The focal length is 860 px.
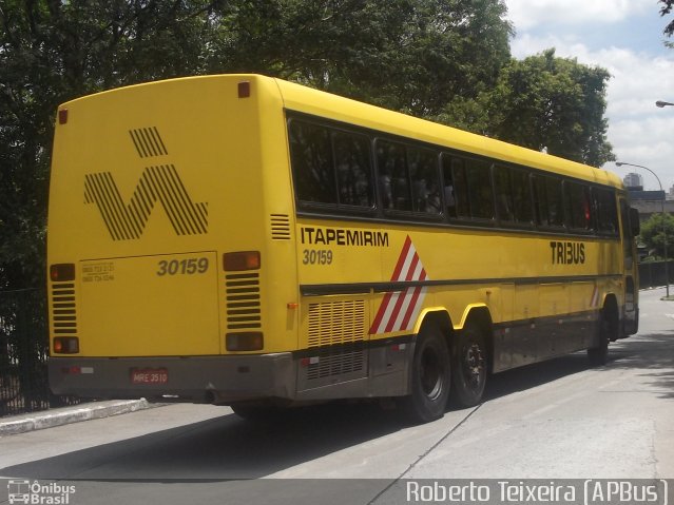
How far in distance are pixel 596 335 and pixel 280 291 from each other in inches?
375

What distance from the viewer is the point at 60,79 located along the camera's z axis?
13044 mm

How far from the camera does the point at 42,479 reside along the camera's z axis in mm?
7787

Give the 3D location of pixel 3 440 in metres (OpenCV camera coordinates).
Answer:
(-3.98, 2.24, 10.25)

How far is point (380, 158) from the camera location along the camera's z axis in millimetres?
9227

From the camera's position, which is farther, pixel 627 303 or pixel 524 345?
pixel 627 303

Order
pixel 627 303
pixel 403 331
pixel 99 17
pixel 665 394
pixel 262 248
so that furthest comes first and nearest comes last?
pixel 627 303, pixel 99 17, pixel 665 394, pixel 403 331, pixel 262 248

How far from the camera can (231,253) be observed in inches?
298

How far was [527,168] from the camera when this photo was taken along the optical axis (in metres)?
12.8

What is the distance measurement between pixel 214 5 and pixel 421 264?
7225 mm

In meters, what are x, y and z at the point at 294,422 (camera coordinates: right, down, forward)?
(-0.52, 2.07, 10.48)

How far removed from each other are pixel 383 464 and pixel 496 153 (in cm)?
564

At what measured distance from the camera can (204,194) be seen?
7781mm

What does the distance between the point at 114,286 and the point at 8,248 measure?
4.79 metres

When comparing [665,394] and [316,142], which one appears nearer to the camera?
[316,142]

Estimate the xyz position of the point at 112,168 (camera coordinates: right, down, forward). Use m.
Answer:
(-2.16, -0.81, 8.26)

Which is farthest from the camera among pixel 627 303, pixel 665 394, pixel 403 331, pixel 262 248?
pixel 627 303

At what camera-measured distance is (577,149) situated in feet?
109

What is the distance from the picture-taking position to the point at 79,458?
8.85 metres

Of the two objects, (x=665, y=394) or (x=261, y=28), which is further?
(x=261, y=28)

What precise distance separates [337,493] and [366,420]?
380 cm

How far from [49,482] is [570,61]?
34.7 m

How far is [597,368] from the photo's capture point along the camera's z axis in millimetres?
15362
